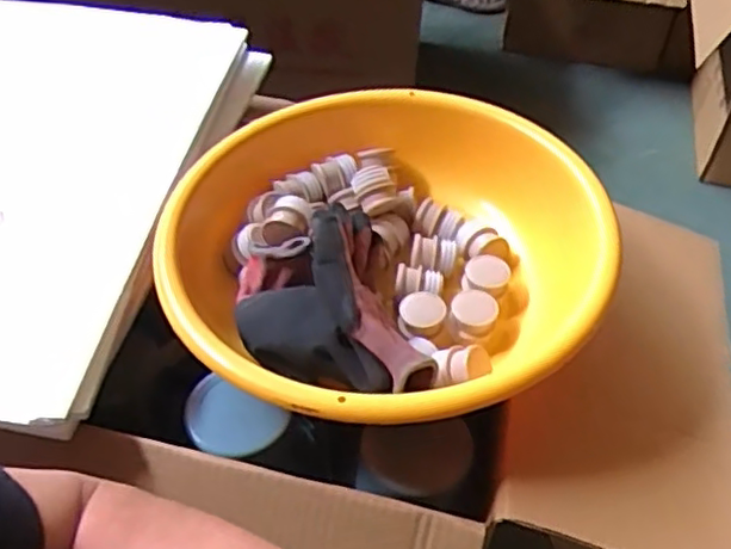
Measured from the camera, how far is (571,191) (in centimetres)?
66.9

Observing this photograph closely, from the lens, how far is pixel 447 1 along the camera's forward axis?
189.6 cm

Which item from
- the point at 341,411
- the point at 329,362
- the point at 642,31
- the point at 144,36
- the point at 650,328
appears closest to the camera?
the point at 341,411

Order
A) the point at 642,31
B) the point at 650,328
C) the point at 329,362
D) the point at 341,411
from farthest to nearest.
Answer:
the point at 642,31, the point at 650,328, the point at 329,362, the point at 341,411

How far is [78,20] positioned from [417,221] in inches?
21.41

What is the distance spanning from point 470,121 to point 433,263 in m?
0.139

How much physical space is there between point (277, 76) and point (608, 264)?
42.67 inches

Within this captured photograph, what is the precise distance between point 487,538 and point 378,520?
76mm

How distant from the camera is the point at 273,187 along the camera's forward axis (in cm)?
72.9

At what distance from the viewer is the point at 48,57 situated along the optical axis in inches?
40.61

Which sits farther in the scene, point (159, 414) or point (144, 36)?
point (144, 36)

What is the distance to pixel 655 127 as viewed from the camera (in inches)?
60.09

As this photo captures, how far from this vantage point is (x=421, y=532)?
540 mm

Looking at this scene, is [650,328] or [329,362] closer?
[329,362]

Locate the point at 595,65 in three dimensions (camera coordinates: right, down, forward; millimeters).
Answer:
(517, -470, 1745)

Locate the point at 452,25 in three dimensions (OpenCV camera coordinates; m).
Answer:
(0.208, -0.596, 1.861)

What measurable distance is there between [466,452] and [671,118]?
1.165m

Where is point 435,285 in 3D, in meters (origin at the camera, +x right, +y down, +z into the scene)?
(0.061, 0.010, 0.676)

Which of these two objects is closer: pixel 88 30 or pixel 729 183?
pixel 88 30

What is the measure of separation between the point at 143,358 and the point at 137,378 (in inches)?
0.70

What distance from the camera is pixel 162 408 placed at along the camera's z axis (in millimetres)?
648

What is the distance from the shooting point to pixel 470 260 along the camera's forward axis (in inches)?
27.14

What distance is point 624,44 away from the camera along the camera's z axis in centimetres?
169.6
